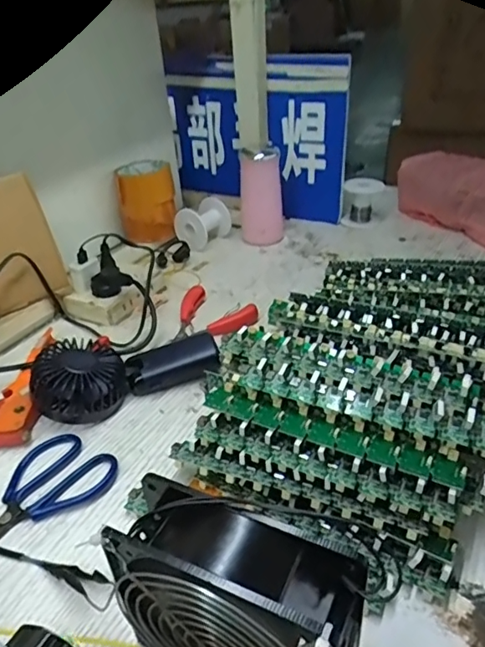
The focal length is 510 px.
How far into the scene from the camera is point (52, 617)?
0.334 metres

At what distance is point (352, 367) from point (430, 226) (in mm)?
460

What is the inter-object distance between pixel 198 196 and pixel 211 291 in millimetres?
293

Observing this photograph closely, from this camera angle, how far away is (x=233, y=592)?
8.37 inches

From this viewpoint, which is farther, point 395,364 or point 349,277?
point 349,277

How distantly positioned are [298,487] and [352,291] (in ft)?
0.725

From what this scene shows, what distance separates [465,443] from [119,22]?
68.5cm

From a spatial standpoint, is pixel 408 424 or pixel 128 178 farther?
pixel 128 178

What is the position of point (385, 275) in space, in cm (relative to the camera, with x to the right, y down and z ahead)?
(15.6, -5.2, 56.1)

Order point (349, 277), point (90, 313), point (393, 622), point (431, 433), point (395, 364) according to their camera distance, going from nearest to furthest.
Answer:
point (393, 622) → point (431, 433) → point (395, 364) → point (349, 277) → point (90, 313)

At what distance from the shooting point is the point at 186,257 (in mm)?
735

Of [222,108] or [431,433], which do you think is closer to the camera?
[431,433]

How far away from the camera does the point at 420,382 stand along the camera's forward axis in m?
0.383

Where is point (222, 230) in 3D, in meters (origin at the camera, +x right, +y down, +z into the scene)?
(-0.031, -0.142, 0.786)

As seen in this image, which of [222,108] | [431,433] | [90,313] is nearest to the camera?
[431,433]

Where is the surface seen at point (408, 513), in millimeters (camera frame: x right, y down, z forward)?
(113, 130, 351)

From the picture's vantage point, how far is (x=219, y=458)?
0.395 metres

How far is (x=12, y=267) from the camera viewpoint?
56.3 cm

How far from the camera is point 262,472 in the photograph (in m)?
0.383

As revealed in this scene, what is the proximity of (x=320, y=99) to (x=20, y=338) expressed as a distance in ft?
1.664

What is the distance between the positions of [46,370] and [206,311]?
22.1cm

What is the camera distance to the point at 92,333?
0.604 meters

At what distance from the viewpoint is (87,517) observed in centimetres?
39.5
